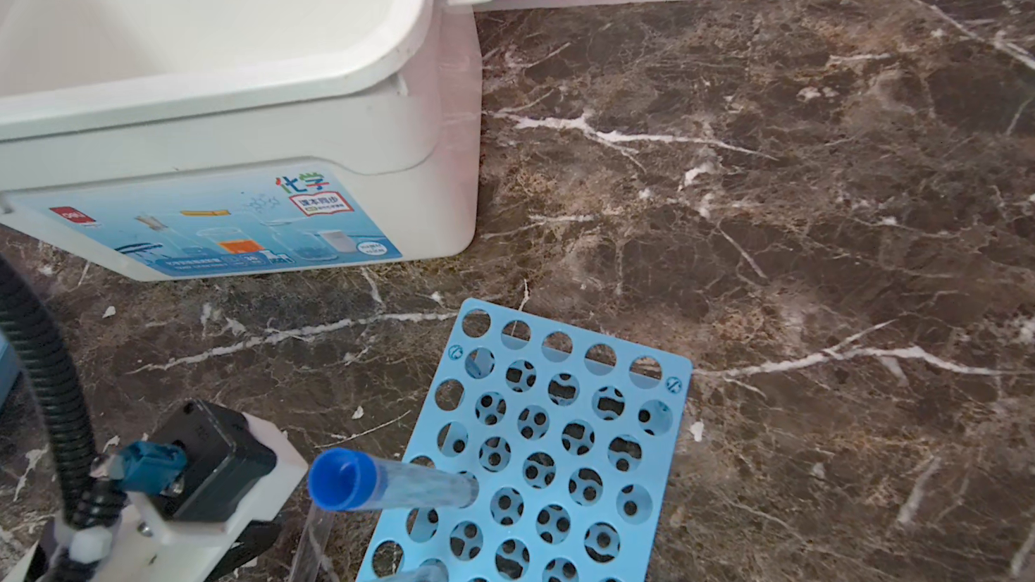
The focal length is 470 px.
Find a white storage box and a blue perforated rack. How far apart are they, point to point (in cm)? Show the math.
White storage box: pixel (191, 94), depth: about 17.8 cm
Blue perforated rack: pixel (553, 405), depth: about 23.7 cm
Gap across the image: about 18.1 cm
Depth gap = 23.7 - 17.8 = 5.9 cm
Total distance = sqrt(gap across the image^2 + depth gap^2) = sqrt(18.1^2 + 5.9^2) = 19.0 cm
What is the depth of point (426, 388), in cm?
31.2
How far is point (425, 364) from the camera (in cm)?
31.8
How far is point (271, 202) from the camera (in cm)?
26.2
